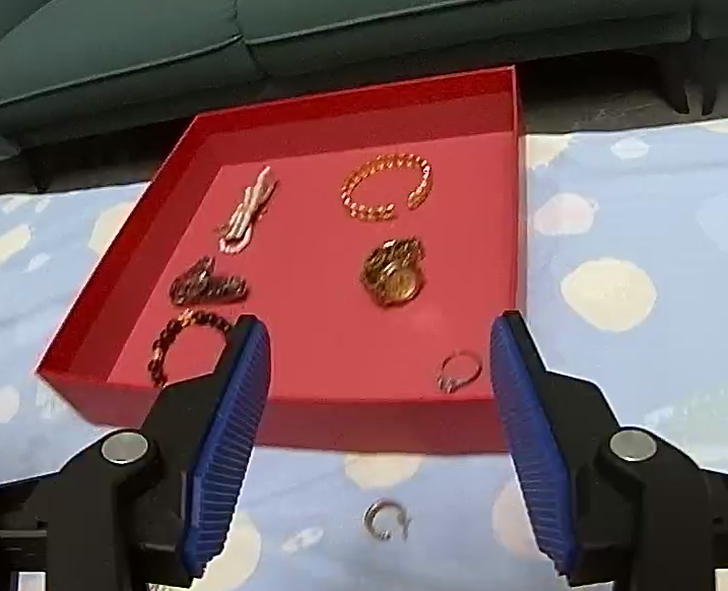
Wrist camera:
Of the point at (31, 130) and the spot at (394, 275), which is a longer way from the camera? the point at (31, 130)
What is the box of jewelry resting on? The box is resting on a surface covered with a spotted cloth.
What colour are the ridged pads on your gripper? The ridged pads on my gripper are blue.
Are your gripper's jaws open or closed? My gripper's jaws are open.
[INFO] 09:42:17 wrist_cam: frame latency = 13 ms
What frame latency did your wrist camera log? The wrist camera logged a frame latency of 13 ms.
